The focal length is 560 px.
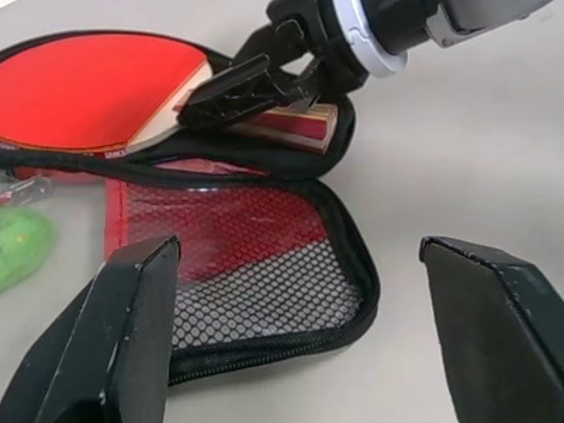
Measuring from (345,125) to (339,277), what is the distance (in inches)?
4.28

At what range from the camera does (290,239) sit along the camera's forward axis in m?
0.28

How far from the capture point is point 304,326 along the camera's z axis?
23.8 centimetres

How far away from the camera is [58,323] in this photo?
2.72 inches

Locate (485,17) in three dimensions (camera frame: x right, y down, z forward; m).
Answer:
(0.090, -0.086, 0.248)

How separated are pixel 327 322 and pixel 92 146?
0.18 meters

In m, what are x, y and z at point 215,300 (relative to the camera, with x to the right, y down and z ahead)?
(-0.030, 0.040, 0.248)

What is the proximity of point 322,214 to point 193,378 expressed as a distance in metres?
0.11

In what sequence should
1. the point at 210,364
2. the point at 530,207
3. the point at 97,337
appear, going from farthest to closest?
1. the point at 530,207
2. the point at 210,364
3. the point at 97,337

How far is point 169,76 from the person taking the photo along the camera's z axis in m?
0.39

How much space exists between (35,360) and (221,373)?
0.17m

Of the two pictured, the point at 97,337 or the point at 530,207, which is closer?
the point at 97,337

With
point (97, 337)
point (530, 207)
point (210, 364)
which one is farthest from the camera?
point (530, 207)

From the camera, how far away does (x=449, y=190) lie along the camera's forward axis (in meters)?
0.31

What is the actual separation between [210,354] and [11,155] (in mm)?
174

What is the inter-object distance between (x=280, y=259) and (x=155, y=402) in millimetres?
190

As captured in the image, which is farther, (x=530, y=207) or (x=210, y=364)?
(x=530, y=207)

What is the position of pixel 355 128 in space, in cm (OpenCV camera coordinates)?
(4.6, -5.2, 35.2)

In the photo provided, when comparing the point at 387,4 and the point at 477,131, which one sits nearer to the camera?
the point at 387,4

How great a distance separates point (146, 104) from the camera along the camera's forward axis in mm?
361

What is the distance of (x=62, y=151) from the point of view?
0.32m

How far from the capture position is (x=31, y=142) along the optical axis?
1.072 ft

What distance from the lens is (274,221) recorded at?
0.28m
